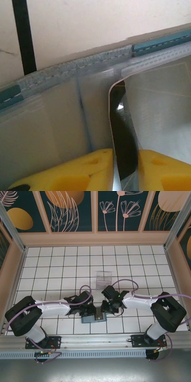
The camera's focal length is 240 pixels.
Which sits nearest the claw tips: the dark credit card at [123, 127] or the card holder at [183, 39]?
Weighing the dark credit card at [123, 127] against the card holder at [183, 39], the one closer to the hand is the dark credit card.
